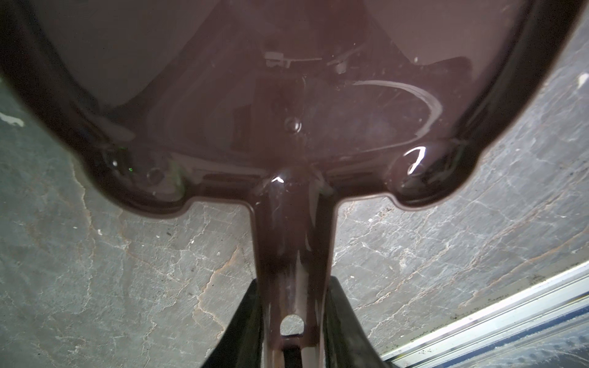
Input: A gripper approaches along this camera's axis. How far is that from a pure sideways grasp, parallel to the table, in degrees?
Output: 58 deg
